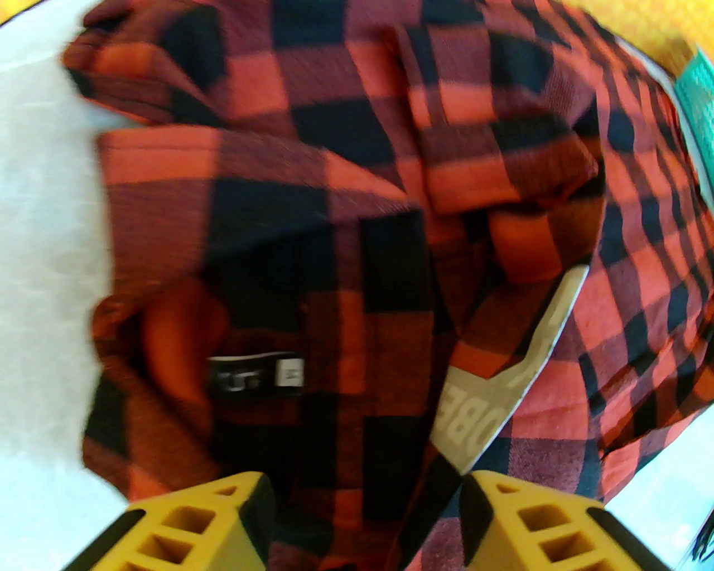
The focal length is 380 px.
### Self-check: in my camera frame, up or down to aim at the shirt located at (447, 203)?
Up.

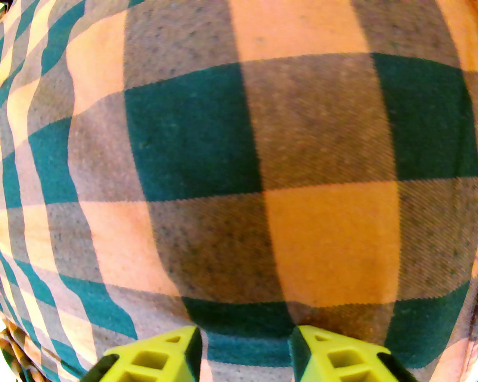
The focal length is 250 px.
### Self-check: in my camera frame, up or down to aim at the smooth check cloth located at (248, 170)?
Up.

